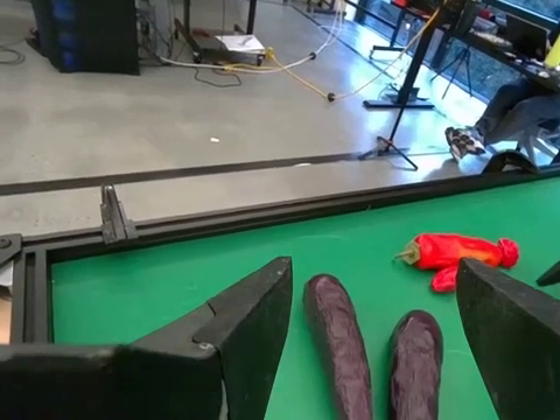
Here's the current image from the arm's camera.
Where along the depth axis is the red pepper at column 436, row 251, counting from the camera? 399 millimetres from the camera.
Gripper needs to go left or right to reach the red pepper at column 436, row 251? Right, no doubt.
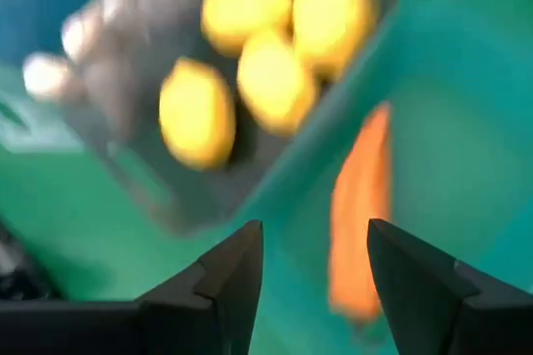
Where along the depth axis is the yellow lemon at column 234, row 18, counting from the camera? 222 millimetres from the camera.
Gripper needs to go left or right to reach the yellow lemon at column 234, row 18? Left, no doubt.
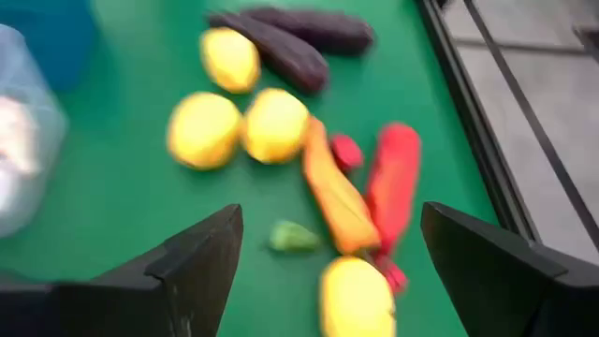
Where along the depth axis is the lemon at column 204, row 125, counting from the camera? 243 millimetres from the camera.
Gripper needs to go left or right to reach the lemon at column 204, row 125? Left, no doubt.
